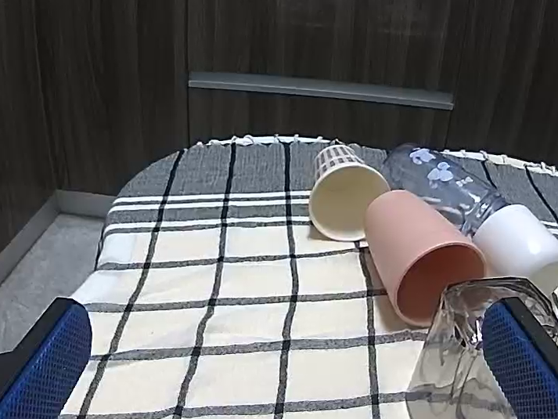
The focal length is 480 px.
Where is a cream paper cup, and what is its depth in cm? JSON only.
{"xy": [347, 193], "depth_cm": 42.4}
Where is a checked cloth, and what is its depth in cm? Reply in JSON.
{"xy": [253, 417], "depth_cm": 26.0}
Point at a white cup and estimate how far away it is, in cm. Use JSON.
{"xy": [523, 248], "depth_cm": 33.9}
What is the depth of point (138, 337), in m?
0.311
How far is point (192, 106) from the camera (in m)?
1.079
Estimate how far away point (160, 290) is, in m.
0.358
